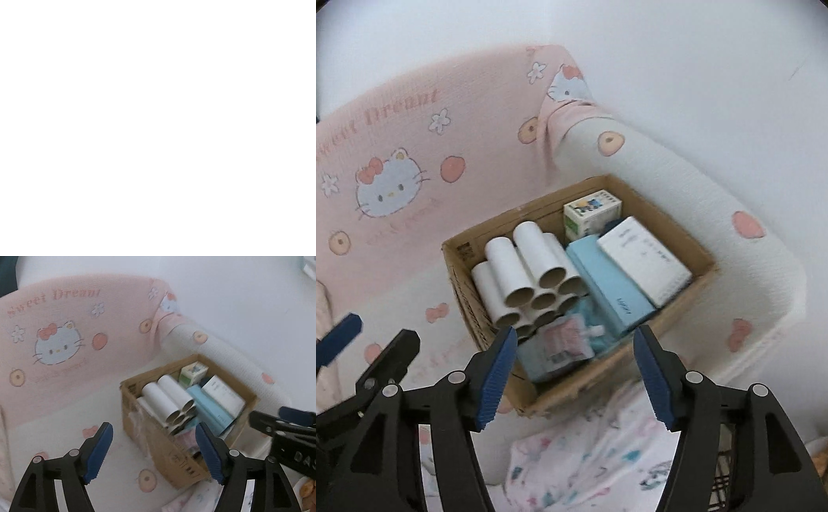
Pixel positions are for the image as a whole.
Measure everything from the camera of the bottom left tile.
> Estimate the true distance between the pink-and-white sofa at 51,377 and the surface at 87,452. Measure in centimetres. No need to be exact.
50cm
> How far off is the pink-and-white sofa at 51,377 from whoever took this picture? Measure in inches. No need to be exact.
16in
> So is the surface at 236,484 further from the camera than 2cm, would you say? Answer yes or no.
yes
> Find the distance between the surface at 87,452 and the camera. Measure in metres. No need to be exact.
0.07m
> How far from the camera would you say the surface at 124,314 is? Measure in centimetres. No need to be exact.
52cm
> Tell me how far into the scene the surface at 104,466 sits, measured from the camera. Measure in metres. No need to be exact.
0.33m
